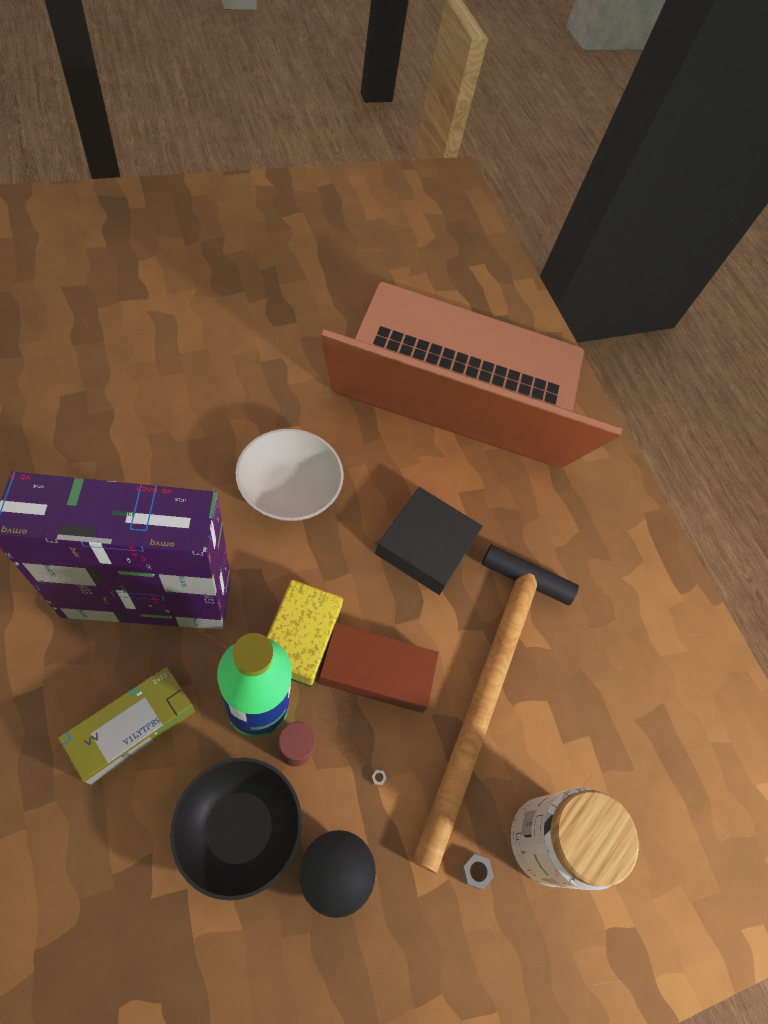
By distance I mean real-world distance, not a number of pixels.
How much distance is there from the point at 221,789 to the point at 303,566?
24.2 cm

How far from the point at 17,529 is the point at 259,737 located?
0.298 metres

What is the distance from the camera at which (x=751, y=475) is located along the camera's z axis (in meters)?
1.809

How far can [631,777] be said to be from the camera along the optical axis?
67.6cm

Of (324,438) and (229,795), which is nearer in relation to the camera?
(229,795)

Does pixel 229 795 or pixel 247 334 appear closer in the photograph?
pixel 229 795

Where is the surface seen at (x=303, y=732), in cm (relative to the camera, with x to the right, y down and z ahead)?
(-7.5, 20.5, 60.3)

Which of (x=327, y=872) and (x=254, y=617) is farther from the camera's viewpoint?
(x=254, y=617)

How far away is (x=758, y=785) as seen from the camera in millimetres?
692

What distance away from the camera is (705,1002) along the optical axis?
59.1cm

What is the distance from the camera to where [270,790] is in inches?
23.88

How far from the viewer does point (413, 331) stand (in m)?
0.911

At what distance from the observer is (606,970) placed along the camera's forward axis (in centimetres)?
59.1

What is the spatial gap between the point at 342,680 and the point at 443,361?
0.463m

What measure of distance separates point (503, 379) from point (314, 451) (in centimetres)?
29.1

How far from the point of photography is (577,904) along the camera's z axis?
2.011ft

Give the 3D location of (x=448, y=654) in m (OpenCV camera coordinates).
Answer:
(0.070, 0.156, 0.709)

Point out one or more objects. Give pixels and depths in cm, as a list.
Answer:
- box [428,540]: 73.7 cm
